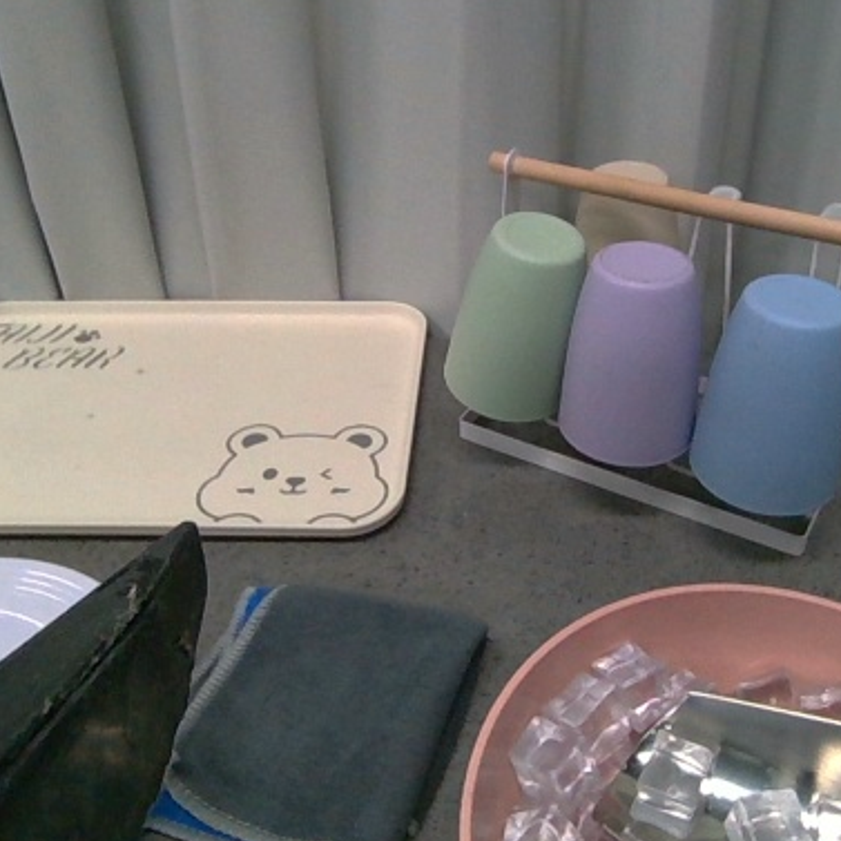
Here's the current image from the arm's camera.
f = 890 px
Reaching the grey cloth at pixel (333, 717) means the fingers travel 7.2 centimetres to the left, 26.5 centimetres down and 17.9 centimetres forward.
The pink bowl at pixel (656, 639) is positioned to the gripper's right.
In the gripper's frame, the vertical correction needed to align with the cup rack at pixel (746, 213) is 11.5 centimetres down.
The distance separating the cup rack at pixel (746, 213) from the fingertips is 43.5 centimetres.
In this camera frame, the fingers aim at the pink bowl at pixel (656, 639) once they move down.
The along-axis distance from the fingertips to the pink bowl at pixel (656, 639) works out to 16.4 centimetres.
